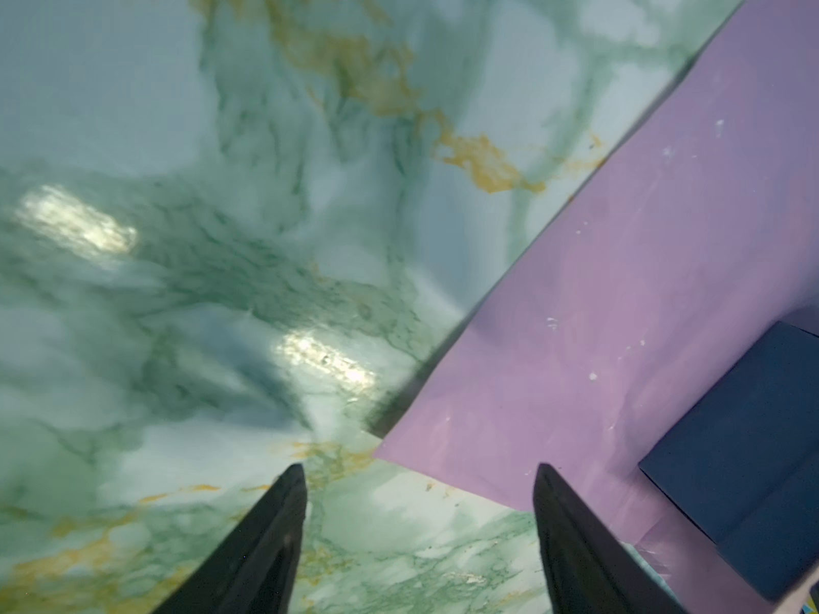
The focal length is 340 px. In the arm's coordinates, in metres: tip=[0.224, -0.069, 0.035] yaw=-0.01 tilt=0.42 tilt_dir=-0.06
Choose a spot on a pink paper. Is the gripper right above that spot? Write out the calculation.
Pink paper: at (722, 224)
Where the gripper would land: (382, 409)
Error right in the picture ≈ 0.155 m
Error up in the picture ≈ 0.041 m
Picture right, in the arm's axes = (cos(yaw), sin(yaw)) = (cos(-0.01), sin(-0.01)) = (1.000, -0.010)
Picture up, in the arm's axes = (-sin(yaw), cos(yaw)) = (0.010, 1.000)
Move = error right × picture right + error up × picture up = 0.155 × (1.000, -0.010) + 0.041 × (0.010, 1.000) = (0.155, 0.039) m
New position = tip + move = (0.224, -0.069) + (0.155, 0.039) = (0.379, -0.030) m
Length of the move = √(0.155² + 0.039²) = 0.160 m
Lined up (within 0.02 m)? 0.160 ≥ 0.02, so no
